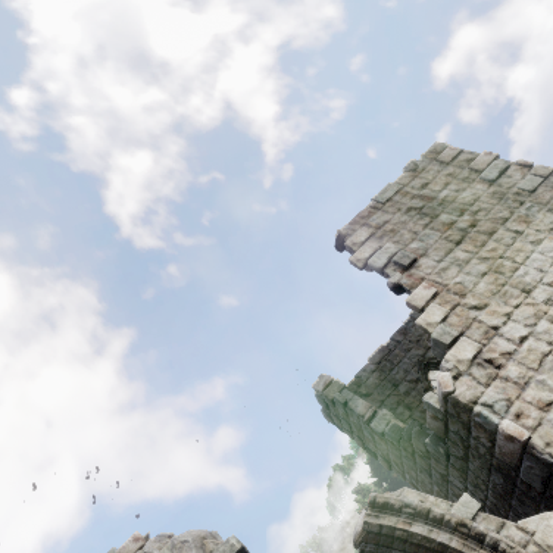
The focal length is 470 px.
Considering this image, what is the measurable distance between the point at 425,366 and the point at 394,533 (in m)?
8.36

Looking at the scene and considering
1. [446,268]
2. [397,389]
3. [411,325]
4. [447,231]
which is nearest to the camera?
[446,268]

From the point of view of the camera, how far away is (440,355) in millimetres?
8398

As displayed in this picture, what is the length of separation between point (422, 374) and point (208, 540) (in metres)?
8.77

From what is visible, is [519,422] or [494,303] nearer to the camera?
[519,422]

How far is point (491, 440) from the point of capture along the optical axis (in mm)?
7481

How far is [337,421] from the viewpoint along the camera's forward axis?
1351cm

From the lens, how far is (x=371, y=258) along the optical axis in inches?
390

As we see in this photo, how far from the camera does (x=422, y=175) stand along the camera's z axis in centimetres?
1141

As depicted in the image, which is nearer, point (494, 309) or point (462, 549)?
point (462, 549)

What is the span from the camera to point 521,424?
6982 mm

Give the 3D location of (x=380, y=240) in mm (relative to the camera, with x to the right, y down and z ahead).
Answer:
(2278, -809, 10288)

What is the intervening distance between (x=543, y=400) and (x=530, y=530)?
6.09 feet

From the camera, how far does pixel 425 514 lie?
251 inches

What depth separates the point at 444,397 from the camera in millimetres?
7656

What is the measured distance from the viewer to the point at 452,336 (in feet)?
26.7

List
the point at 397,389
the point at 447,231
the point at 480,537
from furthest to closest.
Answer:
1. the point at 397,389
2. the point at 447,231
3. the point at 480,537

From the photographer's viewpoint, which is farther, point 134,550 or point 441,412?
point 441,412

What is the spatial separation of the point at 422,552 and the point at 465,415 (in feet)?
7.12

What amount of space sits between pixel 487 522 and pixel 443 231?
5.62 metres

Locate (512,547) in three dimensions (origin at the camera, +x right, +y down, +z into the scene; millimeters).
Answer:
(2874, 3286, 5853)

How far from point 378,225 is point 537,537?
21.1 ft

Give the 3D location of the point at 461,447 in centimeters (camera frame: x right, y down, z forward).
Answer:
(330, 304, 853)
